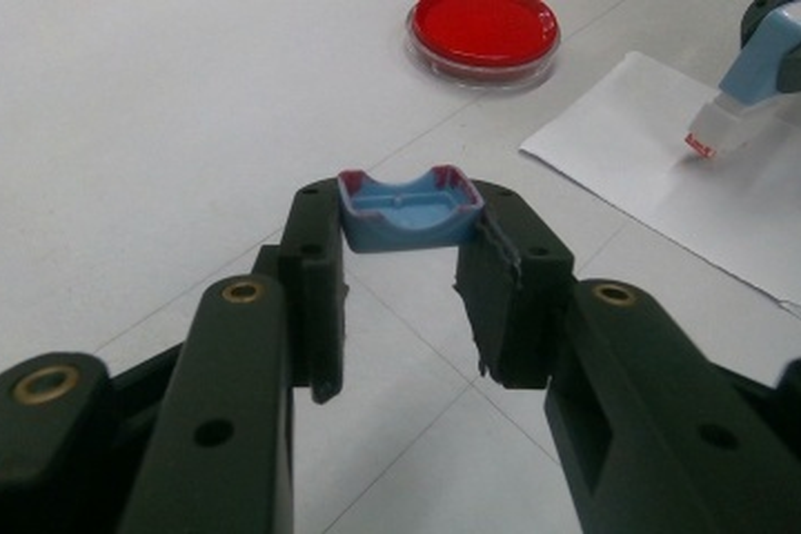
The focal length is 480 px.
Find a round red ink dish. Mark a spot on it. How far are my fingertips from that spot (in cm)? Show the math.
Where the fingertips would meet: at (390, 246), depth ~ 10.8 cm
Round red ink dish: at (481, 41), depth ~ 24.5 cm
Forward = object depth - fingertip depth = 24.5 - 10.8 = 13.7 cm
Right of the fingertips ~ 5.2 cm
Down from the fingertips ~ -11.0 cm
Distance = sqrt(forward**2 + right**2 + down**2) = sqrt(13.7**2 + 5.2**2 + (-11.0)**2) = 18.3 cm
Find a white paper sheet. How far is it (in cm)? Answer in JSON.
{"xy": [748, 205], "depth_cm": 20.0}
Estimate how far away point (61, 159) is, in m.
0.210
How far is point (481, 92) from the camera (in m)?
0.240
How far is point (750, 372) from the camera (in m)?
0.159
